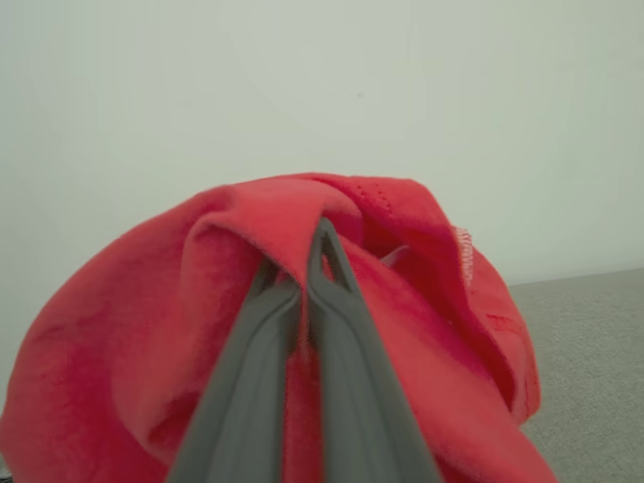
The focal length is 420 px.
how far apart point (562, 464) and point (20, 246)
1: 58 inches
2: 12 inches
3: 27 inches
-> 3
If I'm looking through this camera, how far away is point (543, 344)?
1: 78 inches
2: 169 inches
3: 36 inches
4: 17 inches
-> 4
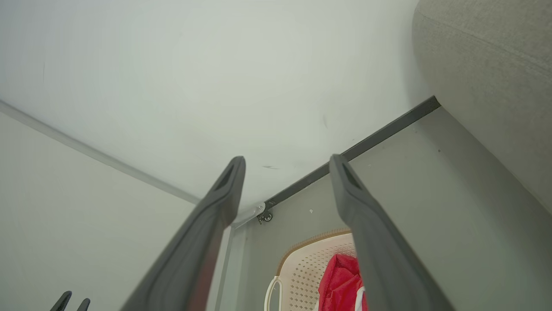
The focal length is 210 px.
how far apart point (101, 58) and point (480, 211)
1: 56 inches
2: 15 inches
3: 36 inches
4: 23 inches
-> 3
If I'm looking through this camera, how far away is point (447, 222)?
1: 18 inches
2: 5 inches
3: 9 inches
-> 1
